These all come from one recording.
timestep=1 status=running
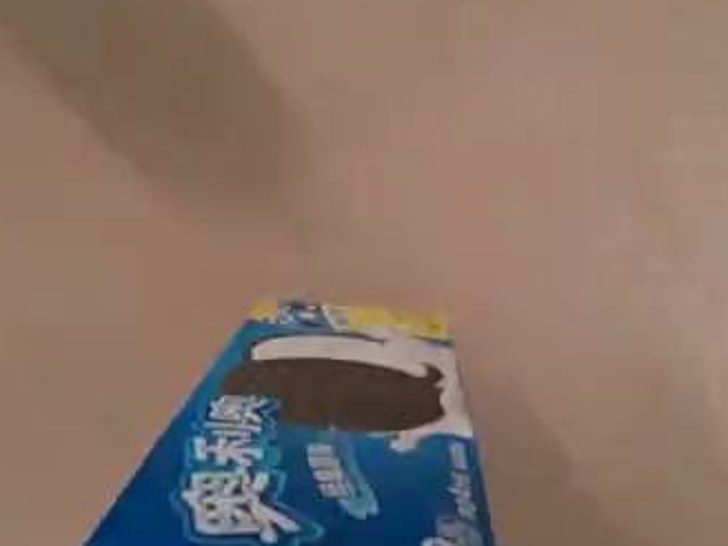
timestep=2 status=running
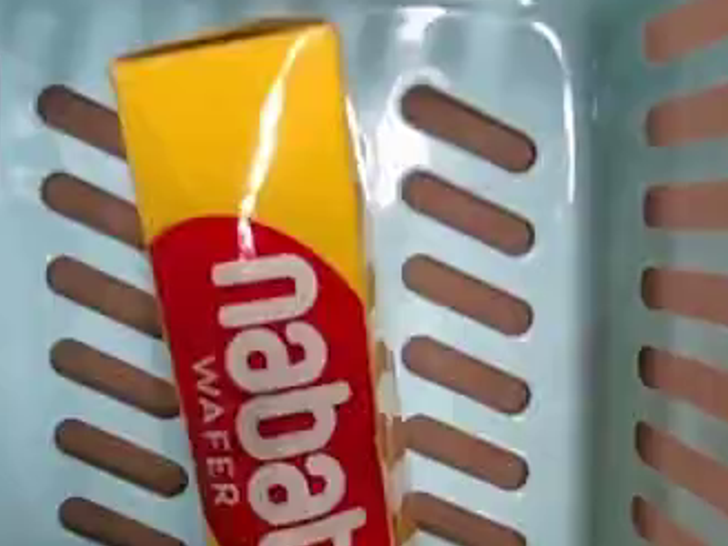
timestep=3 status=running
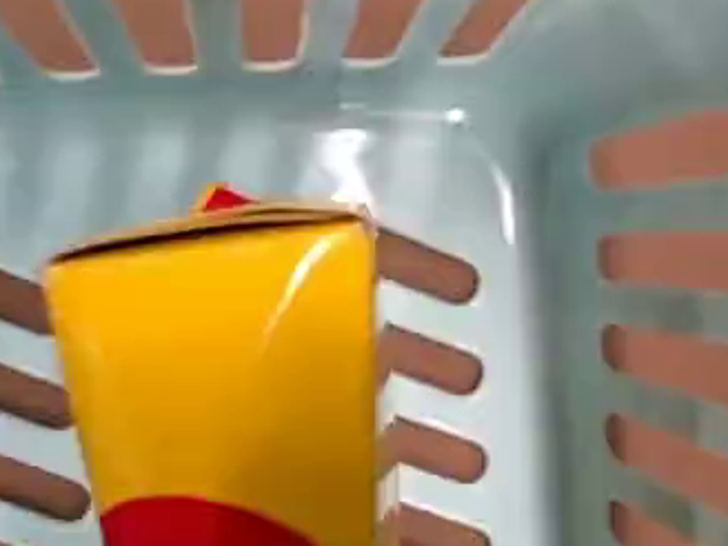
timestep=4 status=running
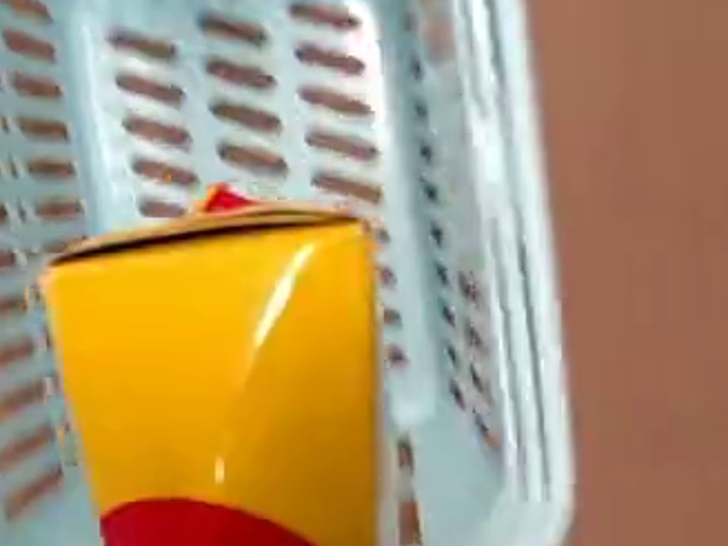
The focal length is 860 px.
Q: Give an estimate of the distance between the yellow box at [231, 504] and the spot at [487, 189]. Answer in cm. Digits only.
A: 21.2
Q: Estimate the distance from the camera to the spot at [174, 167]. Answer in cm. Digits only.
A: 45.9
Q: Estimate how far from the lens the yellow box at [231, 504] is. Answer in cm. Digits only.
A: 8.8
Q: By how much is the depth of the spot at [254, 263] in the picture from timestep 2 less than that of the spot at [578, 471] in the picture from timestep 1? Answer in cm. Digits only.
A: 32.9
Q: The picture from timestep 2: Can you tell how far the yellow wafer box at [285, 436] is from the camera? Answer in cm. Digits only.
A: 13.2
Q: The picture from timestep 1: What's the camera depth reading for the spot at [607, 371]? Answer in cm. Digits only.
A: 44.4
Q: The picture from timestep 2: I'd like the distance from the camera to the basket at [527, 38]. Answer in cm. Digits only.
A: 22.9
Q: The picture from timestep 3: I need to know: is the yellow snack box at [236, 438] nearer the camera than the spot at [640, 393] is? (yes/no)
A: yes
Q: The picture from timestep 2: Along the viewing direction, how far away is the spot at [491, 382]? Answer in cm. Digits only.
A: 23.5
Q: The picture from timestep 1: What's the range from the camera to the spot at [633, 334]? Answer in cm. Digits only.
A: 43.8
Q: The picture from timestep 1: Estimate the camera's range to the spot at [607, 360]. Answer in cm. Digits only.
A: 44.3
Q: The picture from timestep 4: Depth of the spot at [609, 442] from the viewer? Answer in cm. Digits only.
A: 46.5
